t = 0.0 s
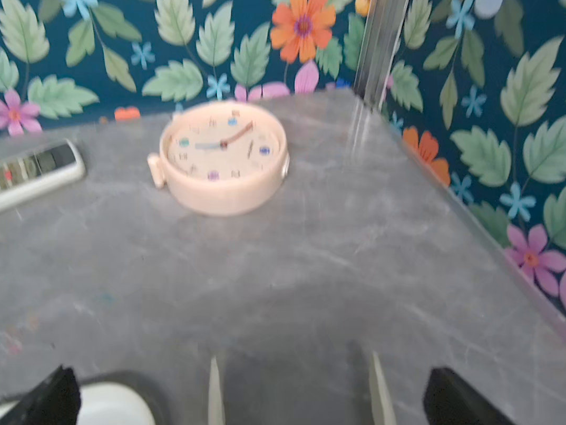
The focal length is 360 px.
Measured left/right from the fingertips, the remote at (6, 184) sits 9 in left.
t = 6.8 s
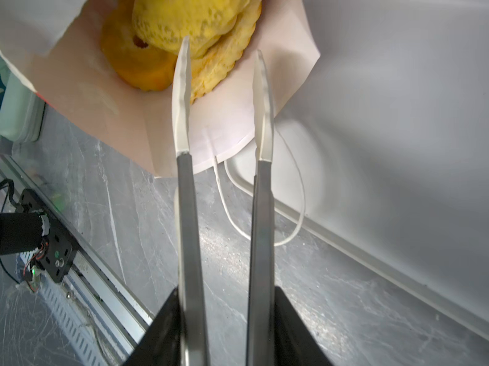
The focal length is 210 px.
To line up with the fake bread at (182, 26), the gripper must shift left.
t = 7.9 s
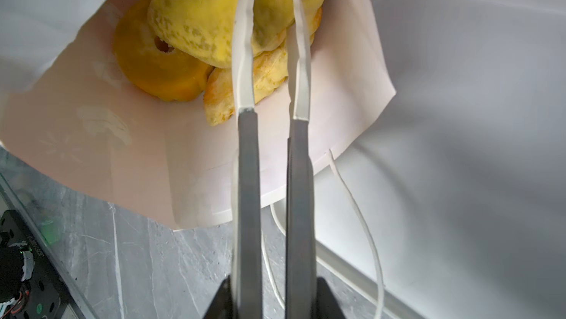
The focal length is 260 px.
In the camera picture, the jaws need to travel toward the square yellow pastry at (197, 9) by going up.
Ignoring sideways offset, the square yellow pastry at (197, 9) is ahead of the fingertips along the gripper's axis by 4 in.
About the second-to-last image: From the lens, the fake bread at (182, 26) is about 7 in away.
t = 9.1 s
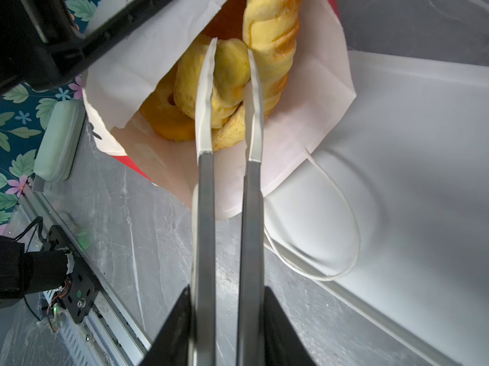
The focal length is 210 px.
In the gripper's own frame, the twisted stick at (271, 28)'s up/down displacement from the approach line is 4 in up.
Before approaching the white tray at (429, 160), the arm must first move 7 in right and 1 in up.
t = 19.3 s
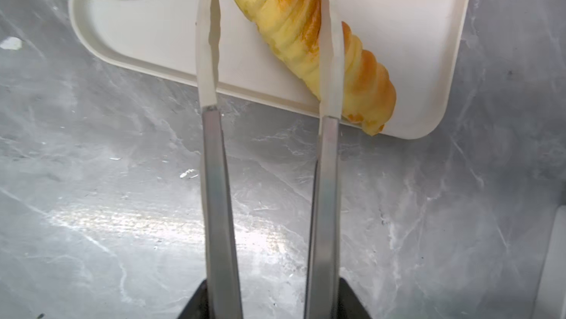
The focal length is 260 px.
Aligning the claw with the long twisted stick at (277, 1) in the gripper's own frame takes 0 in right and 4 in up.
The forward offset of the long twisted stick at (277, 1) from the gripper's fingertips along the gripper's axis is 4 in.
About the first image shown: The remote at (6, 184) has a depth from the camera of 13 in.
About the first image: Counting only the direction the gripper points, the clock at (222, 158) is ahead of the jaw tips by 10 in.
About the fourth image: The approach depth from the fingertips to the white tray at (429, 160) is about 4 in.
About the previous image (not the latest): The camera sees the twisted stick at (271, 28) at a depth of 5 in.
